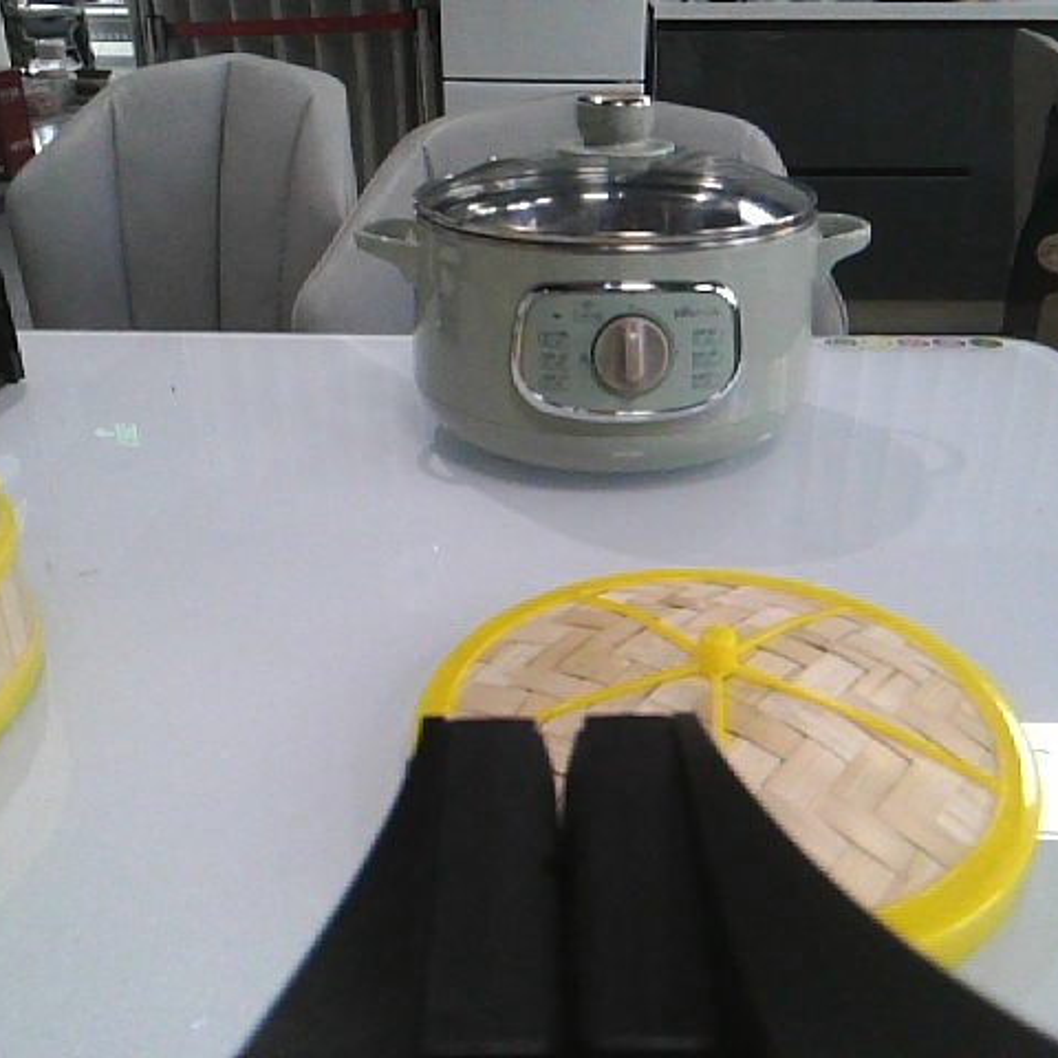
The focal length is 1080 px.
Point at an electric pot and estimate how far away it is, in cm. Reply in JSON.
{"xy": [616, 285], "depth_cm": 55.1}
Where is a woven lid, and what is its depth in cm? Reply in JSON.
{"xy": [876, 743], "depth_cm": 35.9}
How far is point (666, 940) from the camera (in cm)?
8.4
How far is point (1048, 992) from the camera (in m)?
0.310
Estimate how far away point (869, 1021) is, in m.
0.069
